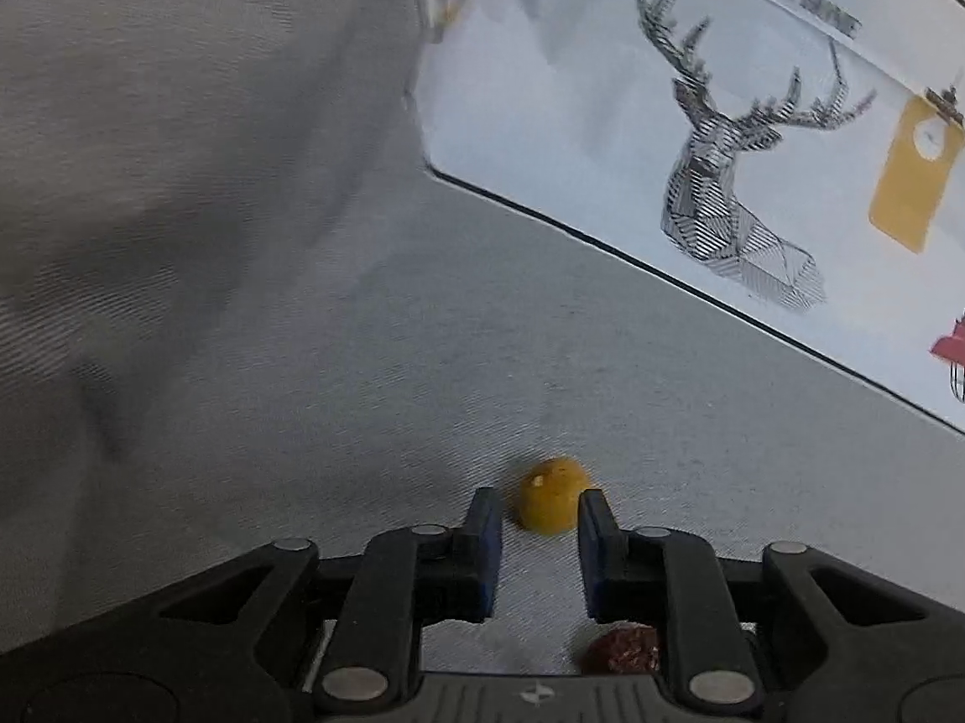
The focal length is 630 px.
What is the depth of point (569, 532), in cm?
22.7
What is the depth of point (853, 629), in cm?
6.7
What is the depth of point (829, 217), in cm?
39.4
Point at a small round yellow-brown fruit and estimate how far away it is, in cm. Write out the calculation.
Location: (549, 496)
Edges: (537, 532), (568, 458)
Size in pixels = √((568 - 537)² + (532 - 458)²) = 80 px
Real size ≈ 2.8 cm
Depth = focal length × real size / size in pixels = 630 × 2.8 / 80 = 22.1 cm
